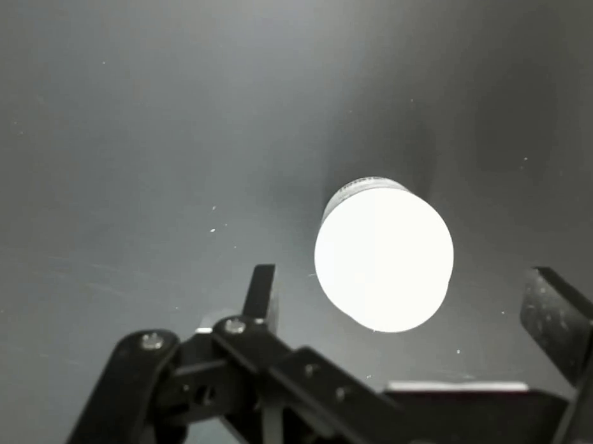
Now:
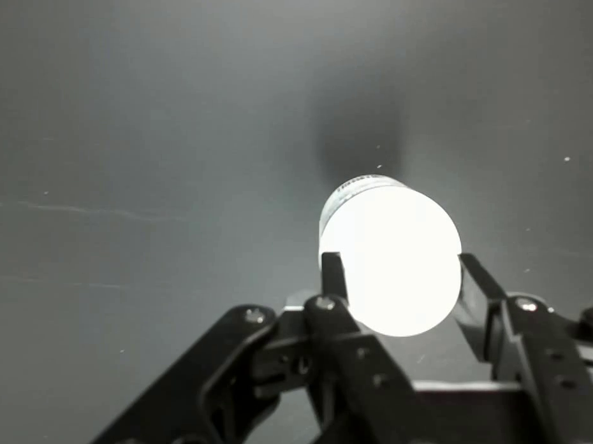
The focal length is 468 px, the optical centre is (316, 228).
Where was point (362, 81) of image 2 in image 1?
[198, 131]
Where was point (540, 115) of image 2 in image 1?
hidden
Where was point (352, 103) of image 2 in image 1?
[185, 154]
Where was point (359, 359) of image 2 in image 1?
on the gripper
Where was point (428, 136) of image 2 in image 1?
[268, 205]
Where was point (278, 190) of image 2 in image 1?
[89, 239]
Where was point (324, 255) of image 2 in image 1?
moved
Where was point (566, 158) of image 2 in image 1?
hidden
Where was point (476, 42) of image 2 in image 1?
[332, 109]
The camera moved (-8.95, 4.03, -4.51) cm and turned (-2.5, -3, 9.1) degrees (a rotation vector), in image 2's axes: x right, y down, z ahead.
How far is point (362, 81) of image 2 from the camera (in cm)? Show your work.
Match in image 1: (198, 131)
Lens distortion: small
Without the rotation = (198, 131) rotated by (2.5, 3, -9.1) degrees = (207, 129)
Disparity in x = 207 - 362 = -155 px
Pixels from centre = 207 - 316 = -109 px
Depth = (focal length * move right - pixels from centre * move ahead) / disparity = (468 * (-8.95) - (-109) * (-4.51)) / (-155) = (-4188.6 - 491.59) / (-155) = -4680.19 / (-155) = 30.2 cm
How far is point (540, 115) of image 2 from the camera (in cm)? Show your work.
Match in image 1: hidden, so can't triangulate
Estimated depth ~ 30.1 cm
